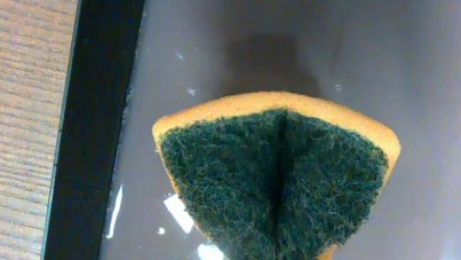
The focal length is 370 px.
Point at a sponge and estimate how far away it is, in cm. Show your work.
Position in the image: (278, 159)
Edges: (205, 235), (387, 128)
Apparent size = sqrt((387 - 205)^2 + (235 - 128)^2) = 211 px
Actual size ≈ 4.9 cm
Distance = focal length * actual size / apparent size = 370 * 4.9 / 211 = 8.6 cm
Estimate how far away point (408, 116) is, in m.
0.165
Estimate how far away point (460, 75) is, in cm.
16.3
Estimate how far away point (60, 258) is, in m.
0.136
